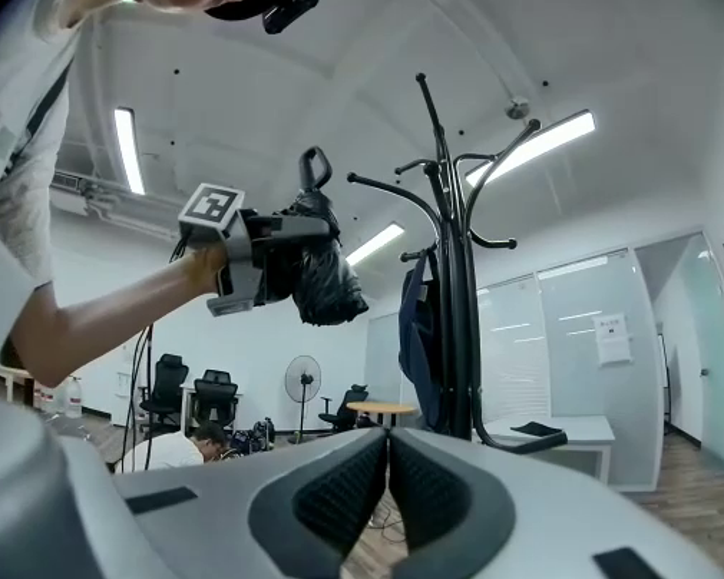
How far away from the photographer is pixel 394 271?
444.3cm

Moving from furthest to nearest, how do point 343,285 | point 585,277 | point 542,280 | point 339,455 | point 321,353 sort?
point 321,353
point 542,280
point 585,277
point 343,285
point 339,455

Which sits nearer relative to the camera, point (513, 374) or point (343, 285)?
point (343, 285)

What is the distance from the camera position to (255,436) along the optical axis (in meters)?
2.309

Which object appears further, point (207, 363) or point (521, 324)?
point (207, 363)

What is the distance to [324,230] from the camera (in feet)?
0.984

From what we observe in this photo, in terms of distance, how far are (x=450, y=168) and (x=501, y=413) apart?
2682 millimetres

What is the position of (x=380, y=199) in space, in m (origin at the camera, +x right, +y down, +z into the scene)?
(0.287, -1.485, 3.490)

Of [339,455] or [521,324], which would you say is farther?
[521,324]

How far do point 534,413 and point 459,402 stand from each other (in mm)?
2498

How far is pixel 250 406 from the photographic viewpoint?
10.553 ft

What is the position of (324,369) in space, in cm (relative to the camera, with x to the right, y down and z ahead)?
(-74.6, 153.0, 401.3)

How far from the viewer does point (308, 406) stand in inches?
142.33

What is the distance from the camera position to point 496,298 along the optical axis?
2.551 meters

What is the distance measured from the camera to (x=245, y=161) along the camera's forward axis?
9.833 ft

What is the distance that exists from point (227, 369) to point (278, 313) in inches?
53.03

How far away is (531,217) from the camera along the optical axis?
2.449 meters

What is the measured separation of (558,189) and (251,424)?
19.249 ft

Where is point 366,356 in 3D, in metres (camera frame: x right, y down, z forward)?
(0.078, 1.414, 4.446)

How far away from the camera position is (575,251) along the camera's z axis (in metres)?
1.862

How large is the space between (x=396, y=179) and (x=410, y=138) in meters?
0.688

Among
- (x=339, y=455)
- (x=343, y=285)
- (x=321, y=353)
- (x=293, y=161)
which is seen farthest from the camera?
(x=321, y=353)

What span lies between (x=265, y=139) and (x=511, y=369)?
14.294ft
